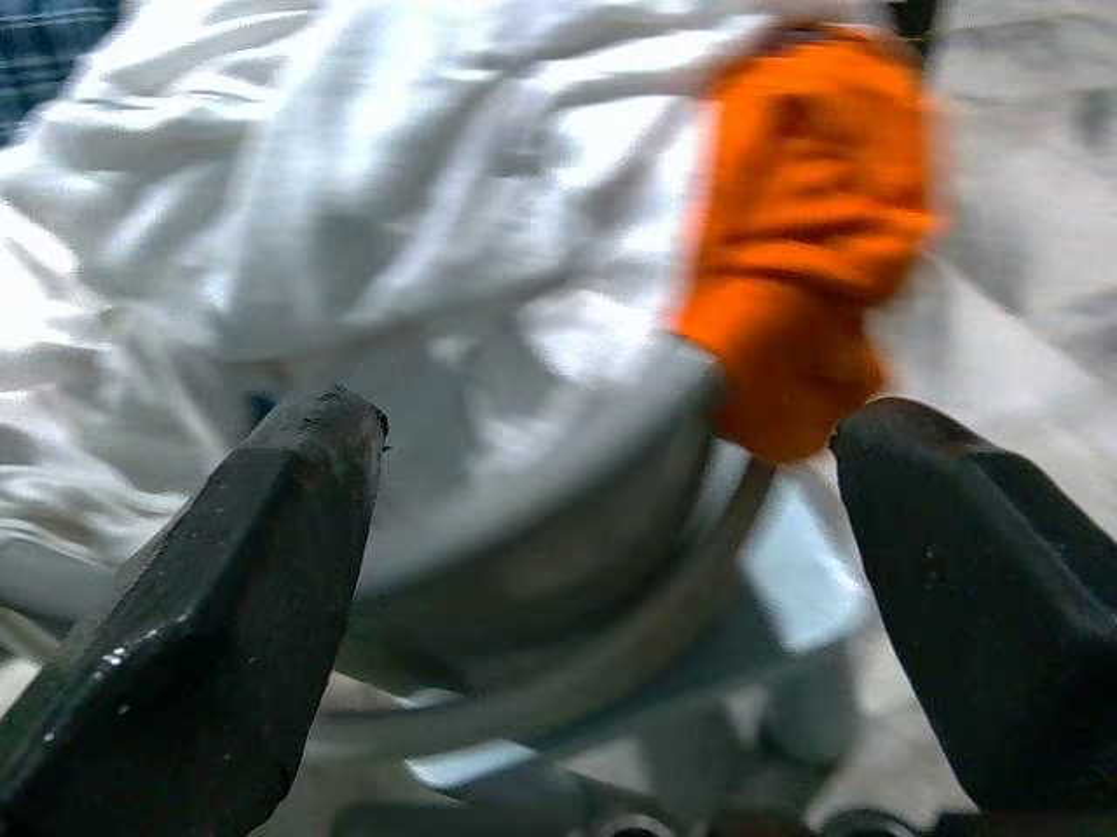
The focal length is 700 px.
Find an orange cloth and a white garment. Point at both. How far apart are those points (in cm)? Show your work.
Orange cloth: pixel (815, 218), depth ≈ 16.4 cm
White garment: pixel (412, 201), depth ≈ 17.6 cm
Offset across the image ≈ 9.8 cm
Depth offset = 17.6 − 16.4 = 1.2 cm
Straight-line distance = √(offset across the image² + depth offset²) = √(9.8² + 1.2²) = 9.9 cm
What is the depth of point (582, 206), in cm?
17.7
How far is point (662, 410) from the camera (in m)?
0.149
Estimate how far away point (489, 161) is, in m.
0.178
